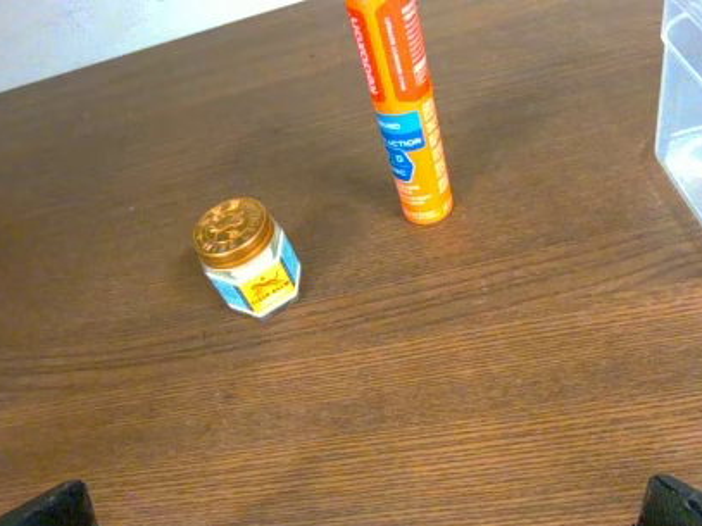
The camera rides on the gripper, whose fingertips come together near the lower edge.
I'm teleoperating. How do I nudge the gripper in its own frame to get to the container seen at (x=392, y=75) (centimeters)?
You'd move 0.8 cm right, 5.8 cm up and 18.9 cm forward.

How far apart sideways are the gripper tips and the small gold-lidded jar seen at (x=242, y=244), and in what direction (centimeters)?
Roughly 6.1 cm left.

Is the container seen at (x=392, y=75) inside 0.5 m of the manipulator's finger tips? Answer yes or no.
Yes.

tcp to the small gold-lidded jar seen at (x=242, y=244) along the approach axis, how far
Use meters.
It's 0.178 m.

